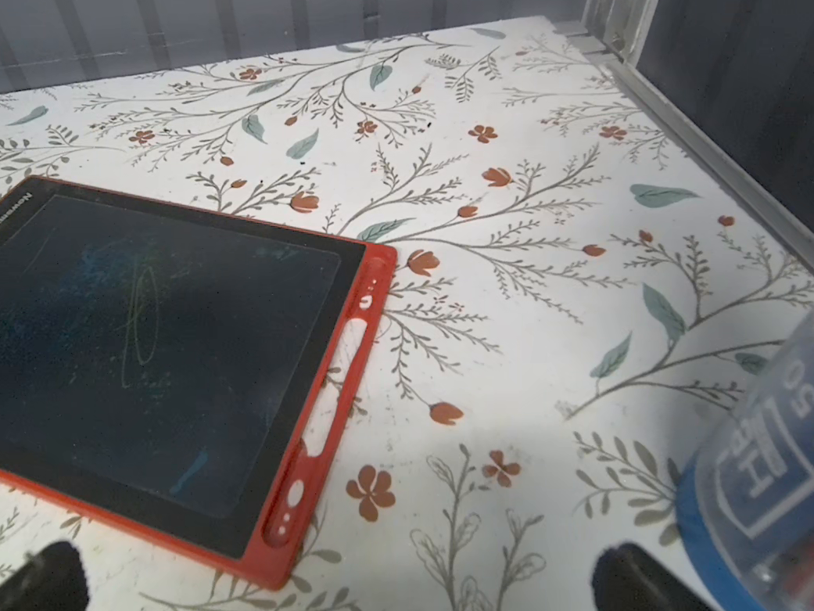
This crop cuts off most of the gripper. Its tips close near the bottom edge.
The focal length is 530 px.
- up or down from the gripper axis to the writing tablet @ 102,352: down
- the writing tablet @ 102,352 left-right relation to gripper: left
